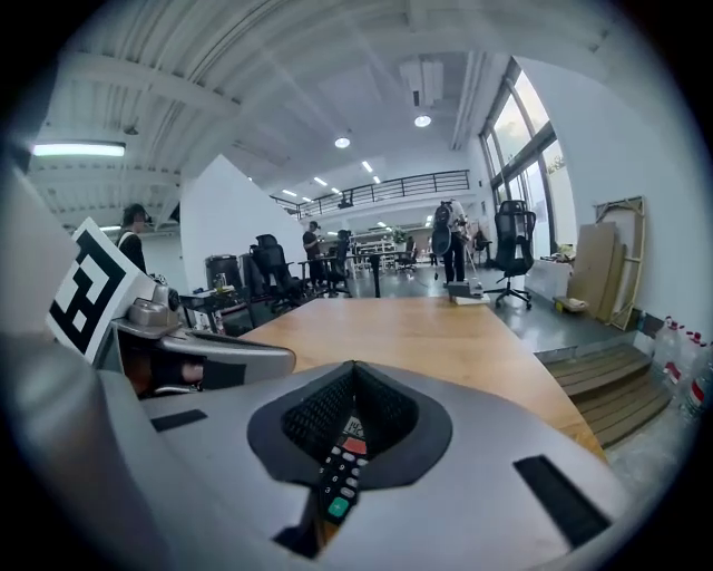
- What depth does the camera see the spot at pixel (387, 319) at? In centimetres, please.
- Looks like 68 cm.
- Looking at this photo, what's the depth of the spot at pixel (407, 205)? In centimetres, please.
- 586 cm from the camera.
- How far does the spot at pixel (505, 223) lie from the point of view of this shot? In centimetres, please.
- 145 cm.
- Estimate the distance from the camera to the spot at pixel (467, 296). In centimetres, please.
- About 71 cm from the camera.
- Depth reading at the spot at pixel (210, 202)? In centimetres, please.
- It's about 242 cm away.
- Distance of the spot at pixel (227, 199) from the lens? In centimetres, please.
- The depth is 284 cm.
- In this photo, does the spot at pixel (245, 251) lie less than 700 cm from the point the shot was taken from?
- yes
